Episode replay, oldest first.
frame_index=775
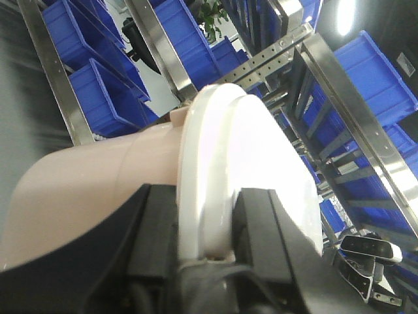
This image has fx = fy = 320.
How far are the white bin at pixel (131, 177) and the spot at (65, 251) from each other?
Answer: about 2.9 inches
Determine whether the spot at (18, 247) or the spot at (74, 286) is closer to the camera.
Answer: the spot at (74, 286)
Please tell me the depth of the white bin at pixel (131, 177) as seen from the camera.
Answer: about 5.8 inches
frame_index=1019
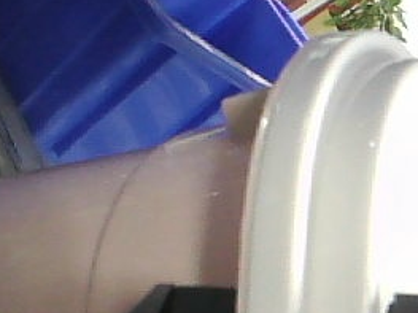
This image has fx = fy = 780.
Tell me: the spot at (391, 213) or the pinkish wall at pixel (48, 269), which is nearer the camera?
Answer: the spot at (391, 213)
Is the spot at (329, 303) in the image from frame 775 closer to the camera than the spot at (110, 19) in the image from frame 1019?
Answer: yes
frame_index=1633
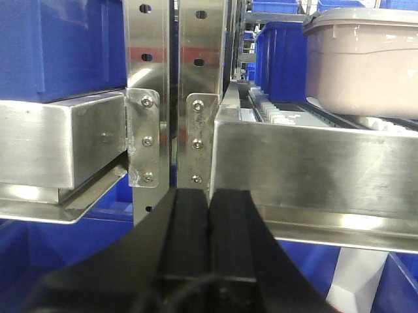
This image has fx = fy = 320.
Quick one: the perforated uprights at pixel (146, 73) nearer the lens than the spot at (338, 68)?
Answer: yes
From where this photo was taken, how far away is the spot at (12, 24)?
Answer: about 13.1 inches
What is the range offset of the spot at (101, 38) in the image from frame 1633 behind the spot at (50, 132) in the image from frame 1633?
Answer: about 11.3 inches
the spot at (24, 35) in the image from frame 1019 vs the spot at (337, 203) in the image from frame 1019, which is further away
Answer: the spot at (24, 35) in the image from frame 1019
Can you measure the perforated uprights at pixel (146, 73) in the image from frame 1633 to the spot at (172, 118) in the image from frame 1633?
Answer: about 2.3 inches
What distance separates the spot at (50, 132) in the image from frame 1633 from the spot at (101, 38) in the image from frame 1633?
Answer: about 13.2 inches
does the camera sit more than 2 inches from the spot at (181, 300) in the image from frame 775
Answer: yes
